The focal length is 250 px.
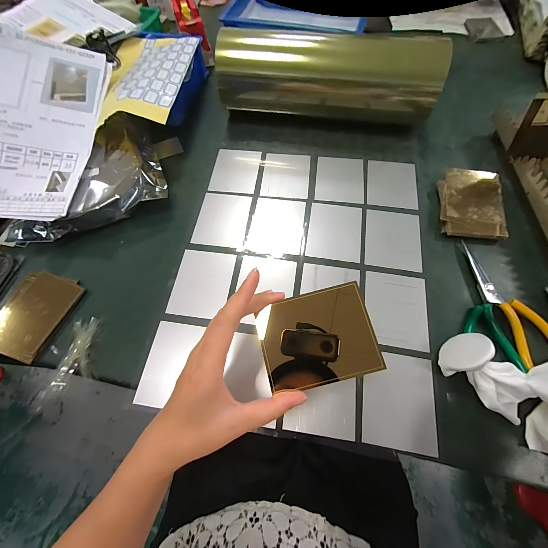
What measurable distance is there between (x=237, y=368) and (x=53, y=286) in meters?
0.280

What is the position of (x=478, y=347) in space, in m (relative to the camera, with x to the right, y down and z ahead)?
(0.222, 0.080, 0.274)

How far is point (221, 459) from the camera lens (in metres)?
0.384

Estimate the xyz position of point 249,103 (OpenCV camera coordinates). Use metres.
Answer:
(-0.048, -0.340, 0.503)

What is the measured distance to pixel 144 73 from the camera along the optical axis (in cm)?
42.7

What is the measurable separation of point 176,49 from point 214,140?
0.186 m

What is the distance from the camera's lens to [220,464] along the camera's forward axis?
37.9cm

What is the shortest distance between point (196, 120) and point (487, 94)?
1.910 feet

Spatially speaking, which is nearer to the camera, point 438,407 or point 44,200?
point 438,407

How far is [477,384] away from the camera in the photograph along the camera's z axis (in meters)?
0.278

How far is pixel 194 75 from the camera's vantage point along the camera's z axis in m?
0.523

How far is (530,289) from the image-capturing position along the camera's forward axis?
0.339 metres

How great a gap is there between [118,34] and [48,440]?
127.0 cm

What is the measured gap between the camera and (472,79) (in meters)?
0.530

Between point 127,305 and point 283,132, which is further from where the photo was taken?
point 283,132

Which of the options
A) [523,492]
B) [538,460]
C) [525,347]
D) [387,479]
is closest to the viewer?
[538,460]

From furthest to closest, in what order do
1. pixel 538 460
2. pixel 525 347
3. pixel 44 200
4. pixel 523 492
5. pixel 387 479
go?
pixel 523 492 > pixel 387 479 > pixel 44 200 > pixel 525 347 > pixel 538 460

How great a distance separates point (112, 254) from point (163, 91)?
0.908 ft

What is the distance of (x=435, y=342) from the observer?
312mm

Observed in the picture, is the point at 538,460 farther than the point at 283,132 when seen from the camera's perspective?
No

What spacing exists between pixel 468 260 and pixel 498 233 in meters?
0.062

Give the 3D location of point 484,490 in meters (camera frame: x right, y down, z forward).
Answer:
(0.651, 0.670, 0.780)

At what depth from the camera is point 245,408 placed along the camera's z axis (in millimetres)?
200
